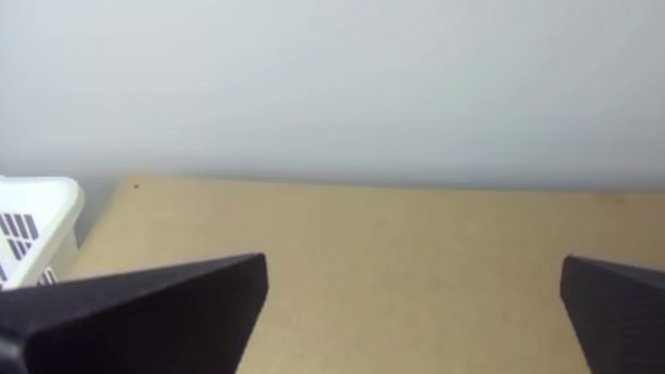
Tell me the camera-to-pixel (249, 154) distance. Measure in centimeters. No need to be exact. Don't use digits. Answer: seventy-one centimetres
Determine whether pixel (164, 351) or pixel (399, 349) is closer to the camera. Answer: pixel (164, 351)
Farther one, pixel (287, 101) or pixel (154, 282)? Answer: pixel (287, 101)
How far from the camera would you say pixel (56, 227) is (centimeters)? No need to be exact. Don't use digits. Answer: forty-six centimetres
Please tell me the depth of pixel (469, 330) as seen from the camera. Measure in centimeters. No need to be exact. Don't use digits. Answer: forty-one centimetres
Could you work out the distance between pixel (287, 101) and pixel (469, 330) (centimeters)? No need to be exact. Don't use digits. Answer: thirty-nine centimetres
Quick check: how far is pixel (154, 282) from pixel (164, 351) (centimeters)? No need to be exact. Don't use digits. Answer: one centimetre
